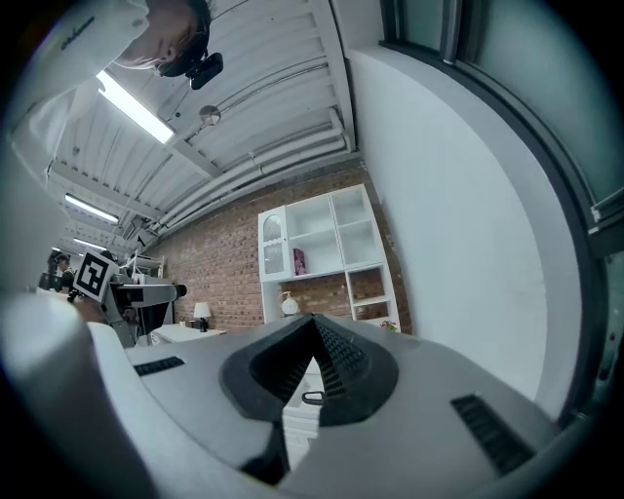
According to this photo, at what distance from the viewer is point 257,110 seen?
1.224m

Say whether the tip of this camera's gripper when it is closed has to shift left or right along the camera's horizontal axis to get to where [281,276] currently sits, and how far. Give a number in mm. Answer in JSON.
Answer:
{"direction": "left", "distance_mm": 263}

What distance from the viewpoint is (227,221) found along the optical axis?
78.87 inches

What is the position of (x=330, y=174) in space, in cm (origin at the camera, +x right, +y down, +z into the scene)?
(18.7, -82.9, 167.6)

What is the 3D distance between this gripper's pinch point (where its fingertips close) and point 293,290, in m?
1.426

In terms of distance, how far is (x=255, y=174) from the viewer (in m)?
1.656

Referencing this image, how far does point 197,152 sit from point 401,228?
253.3cm

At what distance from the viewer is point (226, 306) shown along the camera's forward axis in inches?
65.29

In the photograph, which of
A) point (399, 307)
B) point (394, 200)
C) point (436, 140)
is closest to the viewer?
point (436, 140)

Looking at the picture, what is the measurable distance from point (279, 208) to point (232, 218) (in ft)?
3.572

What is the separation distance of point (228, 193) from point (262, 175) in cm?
62.0

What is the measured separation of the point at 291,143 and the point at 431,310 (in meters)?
1.835

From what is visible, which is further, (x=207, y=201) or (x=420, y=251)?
(x=207, y=201)

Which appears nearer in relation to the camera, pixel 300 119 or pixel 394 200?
pixel 394 200

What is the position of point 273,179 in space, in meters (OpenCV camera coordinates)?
(-0.559, -0.872, 1.879)

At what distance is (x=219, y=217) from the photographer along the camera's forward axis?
6.859 ft

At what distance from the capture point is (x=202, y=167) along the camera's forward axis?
158.1 cm

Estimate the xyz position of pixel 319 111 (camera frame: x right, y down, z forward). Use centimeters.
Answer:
(5.5, -150.5, 134.2)

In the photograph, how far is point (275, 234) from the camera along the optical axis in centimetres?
128.6

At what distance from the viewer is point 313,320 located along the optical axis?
10.1 cm

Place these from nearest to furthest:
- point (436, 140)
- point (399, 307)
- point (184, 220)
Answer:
point (436, 140) → point (399, 307) → point (184, 220)

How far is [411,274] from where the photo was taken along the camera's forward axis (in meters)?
0.966

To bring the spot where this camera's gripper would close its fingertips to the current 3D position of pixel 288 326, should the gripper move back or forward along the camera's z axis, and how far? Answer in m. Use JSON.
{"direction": "back", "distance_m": 0.018}

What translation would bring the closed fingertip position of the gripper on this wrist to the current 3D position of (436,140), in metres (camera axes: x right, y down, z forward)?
(0.456, -0.433, 0.275)

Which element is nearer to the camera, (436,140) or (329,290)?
(436,140)

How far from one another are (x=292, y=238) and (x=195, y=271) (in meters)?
1.972

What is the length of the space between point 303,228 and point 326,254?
36.7cm
